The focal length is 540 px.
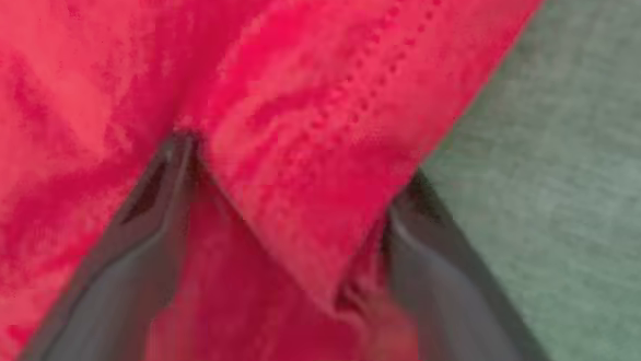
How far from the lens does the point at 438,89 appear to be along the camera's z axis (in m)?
0.086

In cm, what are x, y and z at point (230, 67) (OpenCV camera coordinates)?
(-1.7, -2.1, 9.4)

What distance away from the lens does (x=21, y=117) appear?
0.109m

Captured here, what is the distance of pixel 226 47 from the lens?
9.4 centimetres

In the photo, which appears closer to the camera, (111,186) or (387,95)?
(387,95)

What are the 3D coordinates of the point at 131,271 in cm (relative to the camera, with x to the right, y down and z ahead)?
(-2.7, 1.3, 7.7)

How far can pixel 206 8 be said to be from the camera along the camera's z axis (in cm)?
9.2

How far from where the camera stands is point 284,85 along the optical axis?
0.090 metres

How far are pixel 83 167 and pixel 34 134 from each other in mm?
14

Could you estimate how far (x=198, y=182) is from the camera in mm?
103

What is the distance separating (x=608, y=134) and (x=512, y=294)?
0.101 feet

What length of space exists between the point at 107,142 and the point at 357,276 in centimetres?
5.5

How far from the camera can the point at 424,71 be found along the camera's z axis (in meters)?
0.085

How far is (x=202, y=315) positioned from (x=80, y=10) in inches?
2.59

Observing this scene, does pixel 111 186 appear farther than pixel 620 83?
Yes

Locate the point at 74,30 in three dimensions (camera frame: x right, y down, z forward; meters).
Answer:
(-0.048, -0.029, 0.099)

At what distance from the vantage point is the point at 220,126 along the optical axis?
9.7 cm

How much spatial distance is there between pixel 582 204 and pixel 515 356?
2.9cm

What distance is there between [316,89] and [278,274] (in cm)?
3.8

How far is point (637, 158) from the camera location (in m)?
0.083

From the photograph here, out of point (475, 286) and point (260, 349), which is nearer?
point (475, 286)
